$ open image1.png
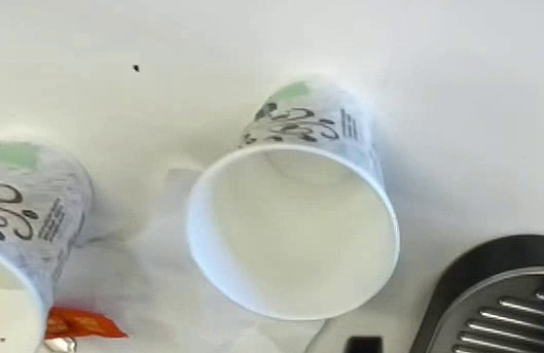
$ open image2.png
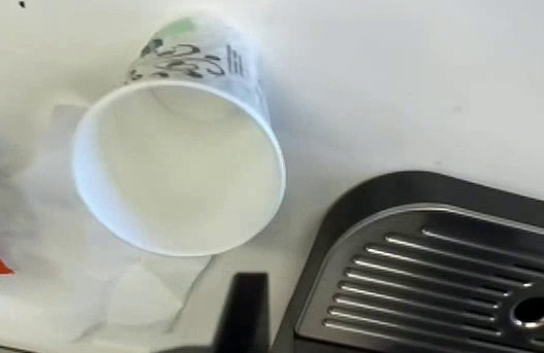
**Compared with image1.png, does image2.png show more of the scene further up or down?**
down

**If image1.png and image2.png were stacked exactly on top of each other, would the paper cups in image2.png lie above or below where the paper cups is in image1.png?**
above

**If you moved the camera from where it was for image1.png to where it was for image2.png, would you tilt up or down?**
down

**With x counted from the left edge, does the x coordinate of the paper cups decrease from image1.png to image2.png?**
yes

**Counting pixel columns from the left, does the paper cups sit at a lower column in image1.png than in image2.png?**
no

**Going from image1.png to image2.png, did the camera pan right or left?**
right

